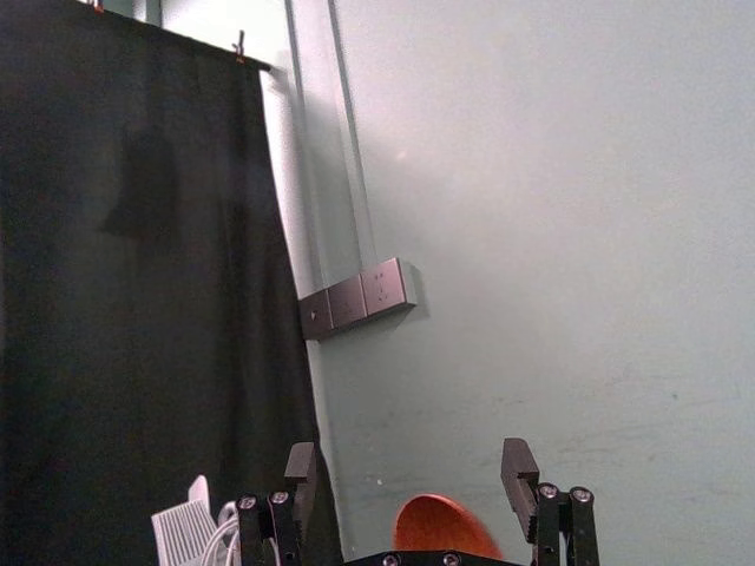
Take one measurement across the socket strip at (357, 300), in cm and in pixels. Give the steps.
True span ≈ 8.8 cm
Endpoints: (349, 278), (365, 321)
Span in pixels = √((365 - 349)² + (321 - 278)²) = 46 px
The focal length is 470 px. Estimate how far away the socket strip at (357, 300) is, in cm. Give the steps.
Distance = focal length · true span / span in pixels = 470 · 8.8 / 46 = 89.9 cm
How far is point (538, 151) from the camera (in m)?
0.725
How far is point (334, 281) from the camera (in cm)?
96.3
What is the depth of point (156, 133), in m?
0.941
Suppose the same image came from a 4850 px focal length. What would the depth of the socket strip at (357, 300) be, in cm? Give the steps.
Distance = focal length · true span / span in pixels = 4850 · 8.8 / 46 = 927.8 cm
